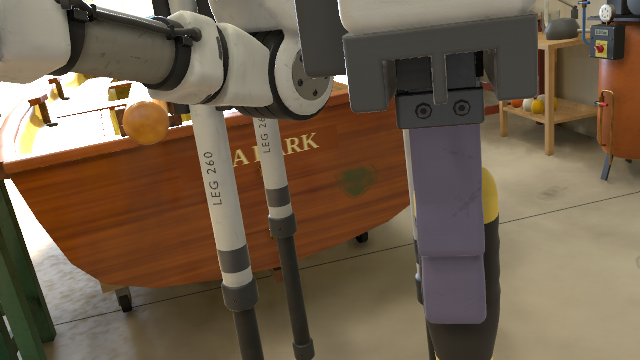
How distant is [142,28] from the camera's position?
465 millimetres

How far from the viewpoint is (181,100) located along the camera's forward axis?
1.794 ft

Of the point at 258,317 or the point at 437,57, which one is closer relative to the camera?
the point at 437,57

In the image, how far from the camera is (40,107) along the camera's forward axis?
2.758m

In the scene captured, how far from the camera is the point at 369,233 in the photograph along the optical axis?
8.950 feet

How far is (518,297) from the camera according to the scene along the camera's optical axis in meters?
2.034

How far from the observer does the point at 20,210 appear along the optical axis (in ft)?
12.641

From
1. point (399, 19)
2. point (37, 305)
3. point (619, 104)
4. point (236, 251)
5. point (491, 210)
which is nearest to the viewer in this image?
point (399, 19)

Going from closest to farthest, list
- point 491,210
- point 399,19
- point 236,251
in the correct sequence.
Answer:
point 399,19 < point 491,210 < point 236,251

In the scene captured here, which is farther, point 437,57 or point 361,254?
point 361,254

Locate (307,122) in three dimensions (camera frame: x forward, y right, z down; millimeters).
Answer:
(1688, -39, -177)

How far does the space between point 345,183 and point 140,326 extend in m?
1.073

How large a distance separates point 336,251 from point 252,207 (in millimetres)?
971

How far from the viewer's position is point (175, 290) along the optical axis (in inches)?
96.22

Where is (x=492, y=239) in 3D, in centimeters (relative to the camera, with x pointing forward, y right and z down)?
(19.4, 6.1, 2.1)

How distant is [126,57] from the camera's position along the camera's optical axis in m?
0.458

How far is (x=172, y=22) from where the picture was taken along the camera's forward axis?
50.2 centimetres

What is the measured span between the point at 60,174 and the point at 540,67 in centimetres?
347.2

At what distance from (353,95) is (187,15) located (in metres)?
0.412

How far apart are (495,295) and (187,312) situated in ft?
7.212

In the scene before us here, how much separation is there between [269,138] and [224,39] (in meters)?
0.535

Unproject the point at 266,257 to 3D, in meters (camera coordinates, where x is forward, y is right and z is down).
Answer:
(1.760, -0.172, 0.249)

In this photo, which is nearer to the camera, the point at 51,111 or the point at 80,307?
the point at 80,307
